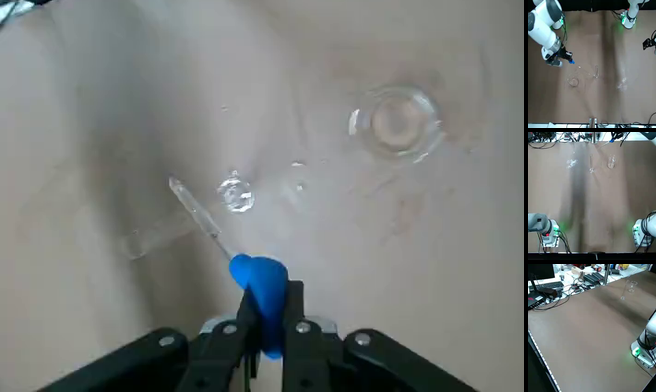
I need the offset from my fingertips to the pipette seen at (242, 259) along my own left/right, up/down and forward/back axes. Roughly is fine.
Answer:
Left by 1 centimeter, up by 2 centimeters and back by 0 centimeters.
